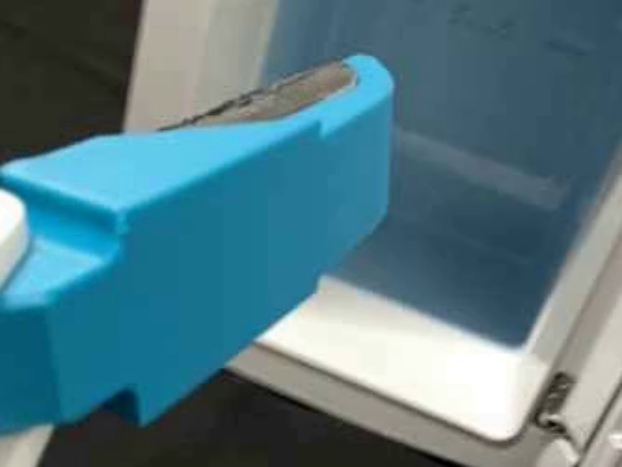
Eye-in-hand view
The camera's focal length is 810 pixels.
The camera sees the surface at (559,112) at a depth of 43 cm.
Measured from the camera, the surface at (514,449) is 41 cm away.
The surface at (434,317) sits 50 cm from the camera.
